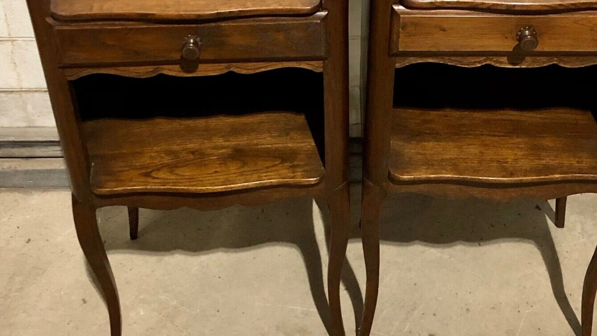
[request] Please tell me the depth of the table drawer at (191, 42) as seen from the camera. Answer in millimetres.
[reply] approximately 1352 millimetres
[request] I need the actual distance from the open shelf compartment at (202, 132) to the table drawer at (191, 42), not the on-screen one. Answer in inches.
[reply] approximately 9.6 inches
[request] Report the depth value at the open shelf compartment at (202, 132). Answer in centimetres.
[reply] approximately 156.6 centimetres
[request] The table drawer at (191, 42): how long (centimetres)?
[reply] approximately 31.8 centimetres
